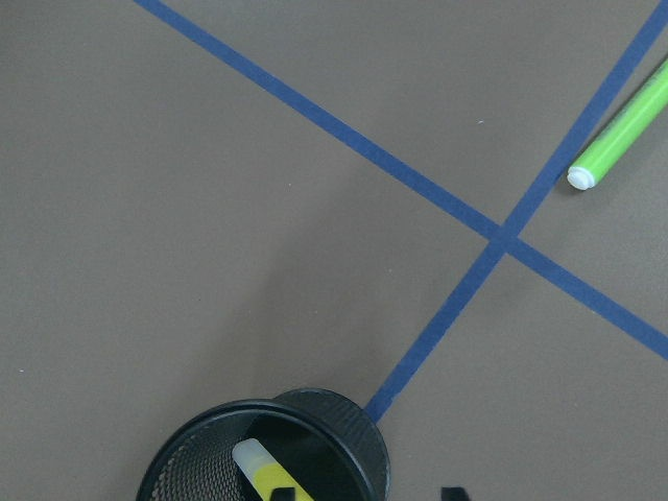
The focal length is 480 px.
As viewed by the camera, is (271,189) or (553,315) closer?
(553,315)

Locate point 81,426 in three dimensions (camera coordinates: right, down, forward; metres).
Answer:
(-0.148, 0.102, 0.283)

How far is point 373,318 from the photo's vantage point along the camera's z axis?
0.874ft

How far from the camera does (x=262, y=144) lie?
0.974 feet

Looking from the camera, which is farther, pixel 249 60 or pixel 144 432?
pixel 249 60

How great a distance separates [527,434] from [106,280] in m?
0.254

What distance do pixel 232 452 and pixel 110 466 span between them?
9.4 centimetres

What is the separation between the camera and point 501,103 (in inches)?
10.90

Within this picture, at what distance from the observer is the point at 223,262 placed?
287 mm

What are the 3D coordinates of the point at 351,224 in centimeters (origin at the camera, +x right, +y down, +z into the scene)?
(1.0, -1.6, 27.8)

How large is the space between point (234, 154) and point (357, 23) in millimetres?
112

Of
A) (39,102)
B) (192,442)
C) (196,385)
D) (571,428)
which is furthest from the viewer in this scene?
(39,102)

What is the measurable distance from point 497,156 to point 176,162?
0.193 m

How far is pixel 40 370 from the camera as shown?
294 millimetres

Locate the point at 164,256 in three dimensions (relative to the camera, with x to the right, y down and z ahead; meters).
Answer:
(-0.103, 0.002, 0.294)

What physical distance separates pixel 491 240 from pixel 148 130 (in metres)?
0.222

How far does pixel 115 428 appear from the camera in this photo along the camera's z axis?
27.9 cm

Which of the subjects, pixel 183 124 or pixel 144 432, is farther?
pixel 183 124

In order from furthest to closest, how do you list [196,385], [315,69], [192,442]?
[315,69], [196,385], [192,442]

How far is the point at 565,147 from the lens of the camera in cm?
26.7

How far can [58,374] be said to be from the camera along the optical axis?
0.291 metres

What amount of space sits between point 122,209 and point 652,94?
0.311 metres

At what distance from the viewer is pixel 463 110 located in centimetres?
28.0
